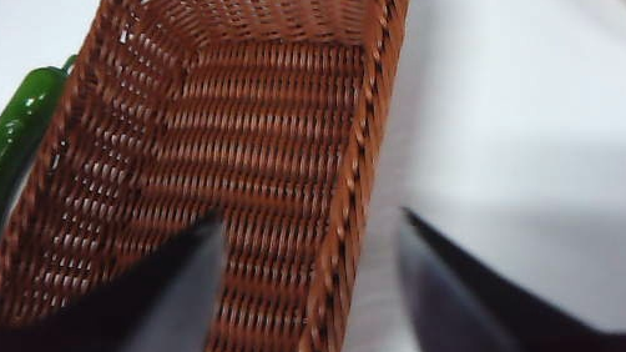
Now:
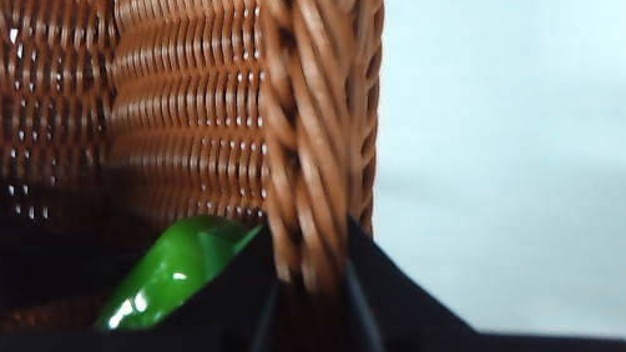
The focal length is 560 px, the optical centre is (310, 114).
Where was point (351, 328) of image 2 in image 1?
on the gripper
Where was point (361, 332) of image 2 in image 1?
on the gripper
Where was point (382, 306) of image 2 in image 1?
on the gripper
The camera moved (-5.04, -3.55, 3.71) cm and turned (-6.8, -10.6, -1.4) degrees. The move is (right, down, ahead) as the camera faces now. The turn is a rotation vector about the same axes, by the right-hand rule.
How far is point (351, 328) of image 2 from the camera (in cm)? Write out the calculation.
In image 1: it moves with the camera, so can't triangulate
Estimated depth ~ 9.9 cm
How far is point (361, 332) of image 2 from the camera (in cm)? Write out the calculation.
In image 1: it moves with the camera, so can't triangulate
Estimated depth ~ 9.0 cm
